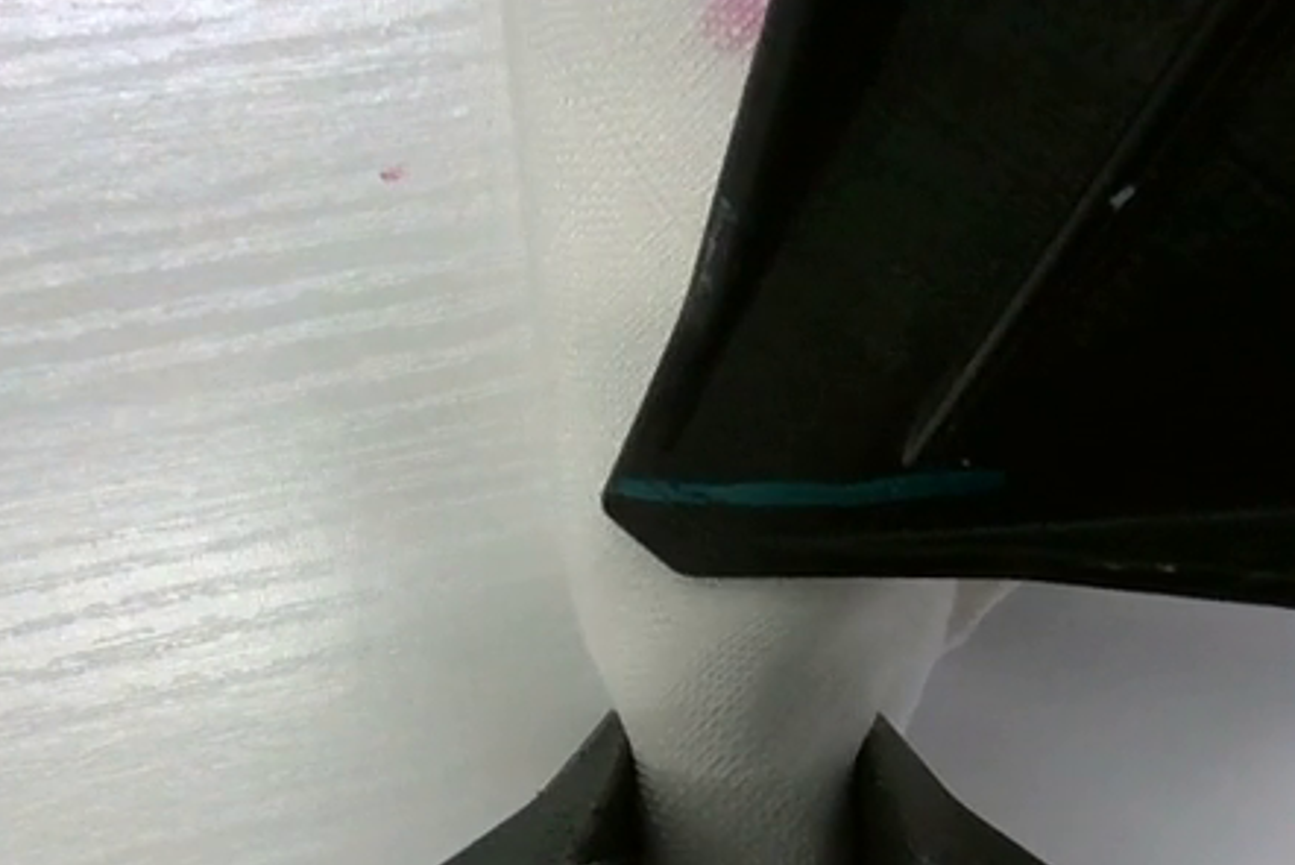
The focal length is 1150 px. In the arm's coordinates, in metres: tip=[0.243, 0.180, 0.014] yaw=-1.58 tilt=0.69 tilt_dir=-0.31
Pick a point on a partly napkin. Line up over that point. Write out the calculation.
Partly napkin: pixel (748, 684)
Going straight down, the gripper lands at: (744, 728)
Gap right in the image ≈ -0.006 m
Gap up in the image ≈ 0.016 m
Image right, in the arm's axes = (cos(yaw), sin(yaw)) = (cos(-1.58), sin(-1.58)) = (-0.009, -1.000)
Image up, in the arm's axes = (-sin(yaw), cos(yaw)) = (1.000, -0.009)
Move = gap right · image right + gap up · image up = -0.006 · (-0.009, -1.000) + 0.016 · (1.000, -0.009) = (0.016, 0.006) m
Goal = tip + move = (0.243, 0.180) + (0.016, 0.006) = (0.259, 0.186) m
Length of the move = √(0.016² + 0.006²) = 0.017 m
Already lined up (within 0.02 m)? 0.017 < 0.02, so yes
